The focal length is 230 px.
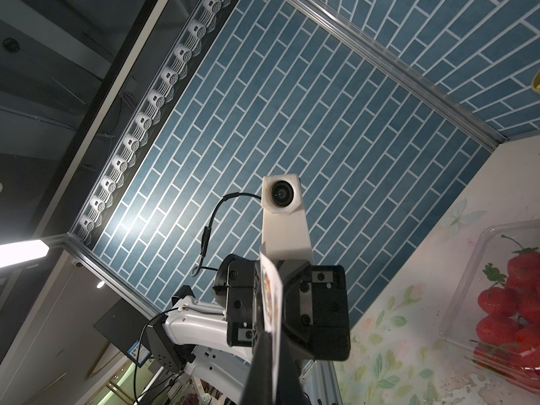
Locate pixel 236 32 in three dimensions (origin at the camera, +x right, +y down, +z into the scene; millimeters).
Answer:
(-105, -487, 716)

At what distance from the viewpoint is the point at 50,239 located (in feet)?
2.393

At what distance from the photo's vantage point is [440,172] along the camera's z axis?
666 mm

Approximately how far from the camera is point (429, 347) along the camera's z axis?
0.413 m

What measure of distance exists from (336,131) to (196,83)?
464mm

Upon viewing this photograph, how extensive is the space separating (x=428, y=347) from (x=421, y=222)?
0.360 m

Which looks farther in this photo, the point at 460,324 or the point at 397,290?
the point at 397,290

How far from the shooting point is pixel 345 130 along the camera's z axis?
692mm

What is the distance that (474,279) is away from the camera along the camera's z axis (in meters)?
0.349

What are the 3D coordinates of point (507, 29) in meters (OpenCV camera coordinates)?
(0.424, -0.290, 0.423)

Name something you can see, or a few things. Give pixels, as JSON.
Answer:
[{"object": "sheet", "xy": [272, 295]}, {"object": "strawberry box", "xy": [537, 298]}]

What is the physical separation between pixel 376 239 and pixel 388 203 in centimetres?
10.7

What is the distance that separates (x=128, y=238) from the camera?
781 millimetres

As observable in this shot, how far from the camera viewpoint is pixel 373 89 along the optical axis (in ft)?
2.226

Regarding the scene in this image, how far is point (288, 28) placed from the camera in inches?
27.56

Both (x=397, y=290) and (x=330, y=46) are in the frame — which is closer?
(x=397, y=290)

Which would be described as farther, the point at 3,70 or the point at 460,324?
the point at 3,70

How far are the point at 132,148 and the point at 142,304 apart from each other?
495 mm
